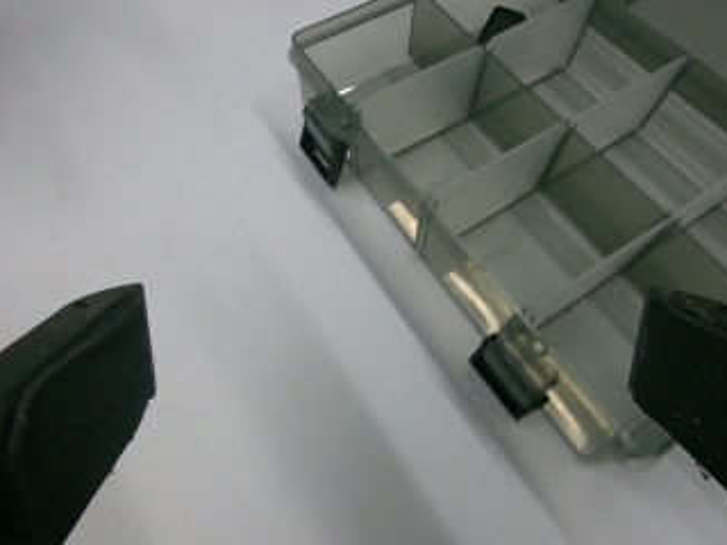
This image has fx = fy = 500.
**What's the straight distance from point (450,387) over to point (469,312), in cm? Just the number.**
2.9

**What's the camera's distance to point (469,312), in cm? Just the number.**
19.0

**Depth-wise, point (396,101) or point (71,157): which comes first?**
point (396,101)

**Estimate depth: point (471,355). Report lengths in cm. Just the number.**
18.7

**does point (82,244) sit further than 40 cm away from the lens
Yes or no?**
no

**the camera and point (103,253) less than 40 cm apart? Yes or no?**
yes

